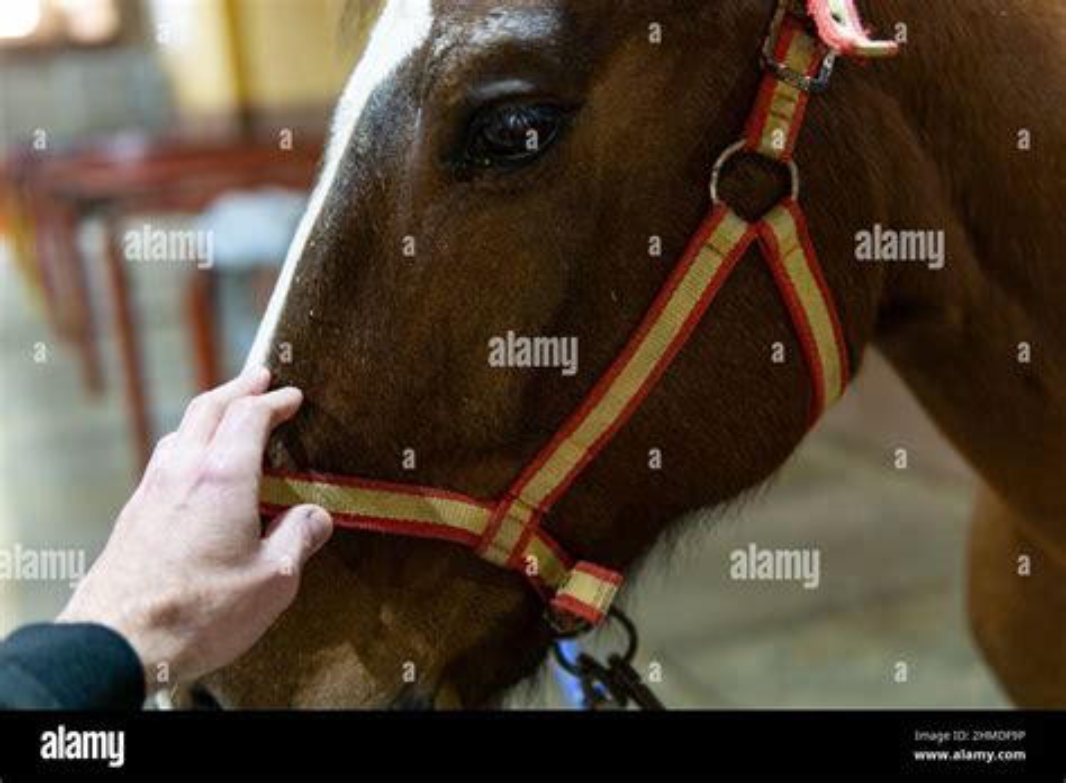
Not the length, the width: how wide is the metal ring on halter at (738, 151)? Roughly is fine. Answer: Just about 5 centimetres.
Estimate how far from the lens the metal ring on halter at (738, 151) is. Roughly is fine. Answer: The metal ring on halter at (738, 151) sits about 95 centimetres away.
